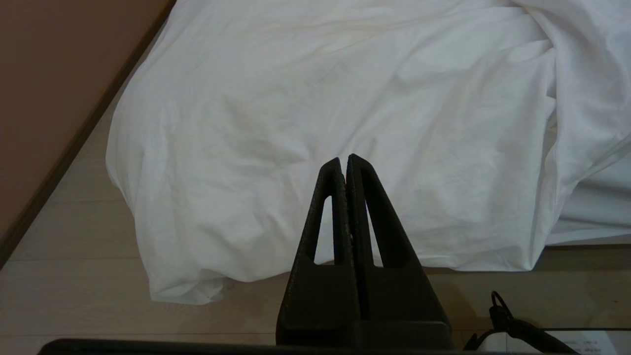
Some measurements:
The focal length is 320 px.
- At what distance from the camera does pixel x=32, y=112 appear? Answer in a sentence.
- The image puts pixel x=32, y=112 at a depth of 101.8 cm.
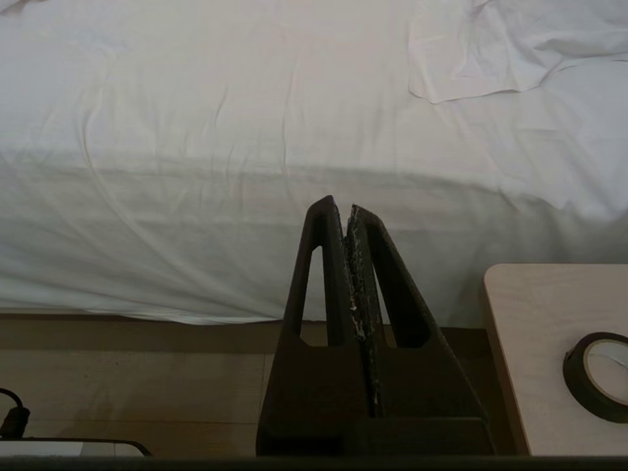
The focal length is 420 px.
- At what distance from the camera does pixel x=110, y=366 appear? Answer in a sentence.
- The image puts pixel x=110, y=366 at a depth of 77.5 cm.
